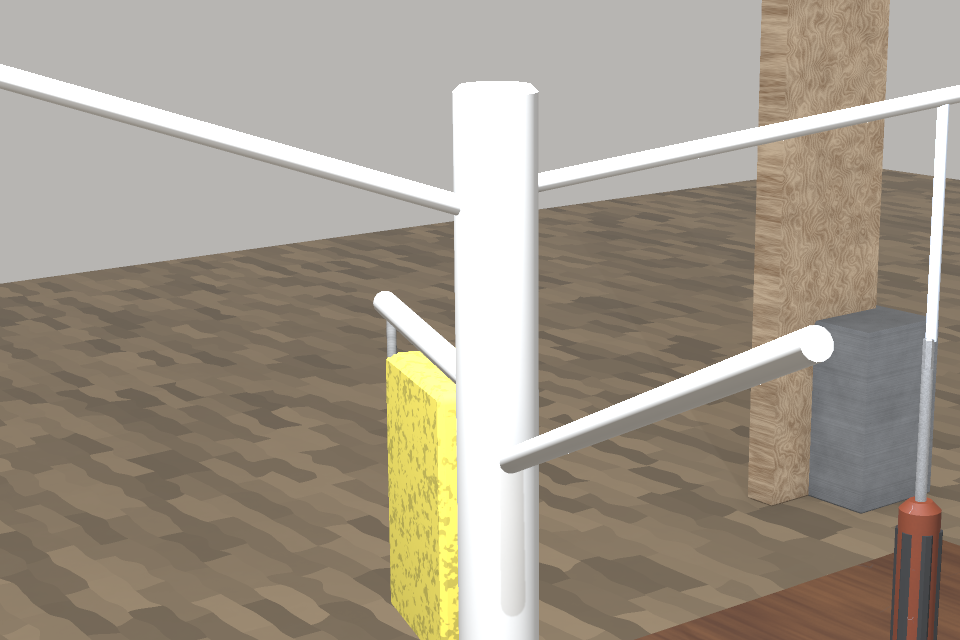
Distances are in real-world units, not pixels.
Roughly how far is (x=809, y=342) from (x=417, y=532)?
0.290 meters

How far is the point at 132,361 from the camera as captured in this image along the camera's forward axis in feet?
12.353

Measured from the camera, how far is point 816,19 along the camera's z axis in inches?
105.49

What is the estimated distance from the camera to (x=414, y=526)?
610 mm

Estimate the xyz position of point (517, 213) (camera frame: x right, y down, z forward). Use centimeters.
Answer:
(1.1, -3.0, 49.7)

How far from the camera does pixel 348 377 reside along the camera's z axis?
3.622 meters

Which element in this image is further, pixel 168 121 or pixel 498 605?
pixel 498 605

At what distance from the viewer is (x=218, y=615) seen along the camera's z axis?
2408 mm

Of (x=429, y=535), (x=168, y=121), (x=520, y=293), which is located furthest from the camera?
(x=429, y=535)

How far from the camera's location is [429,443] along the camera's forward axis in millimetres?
585

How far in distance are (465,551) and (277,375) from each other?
3146 mm

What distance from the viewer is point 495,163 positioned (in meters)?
0.493

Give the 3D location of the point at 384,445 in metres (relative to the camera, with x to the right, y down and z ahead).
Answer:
(-0.172, 0.227, 3.163)

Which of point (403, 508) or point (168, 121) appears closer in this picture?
point (168, 121)

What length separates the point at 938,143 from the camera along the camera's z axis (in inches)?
21.74

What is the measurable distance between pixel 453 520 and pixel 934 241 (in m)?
0.181

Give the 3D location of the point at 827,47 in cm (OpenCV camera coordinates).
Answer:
(53.7, -42.1, 270.5)

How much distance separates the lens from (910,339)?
277.7 centimetres

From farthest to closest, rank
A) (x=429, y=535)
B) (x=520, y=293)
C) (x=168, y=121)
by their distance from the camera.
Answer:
(x=429, y=535)
(x=520, y=293)
(x=168, y=121)

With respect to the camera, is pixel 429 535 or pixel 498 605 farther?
pixel 429 535

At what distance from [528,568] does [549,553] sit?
2124mm

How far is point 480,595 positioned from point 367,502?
2.354m

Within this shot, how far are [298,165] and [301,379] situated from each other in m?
3.148
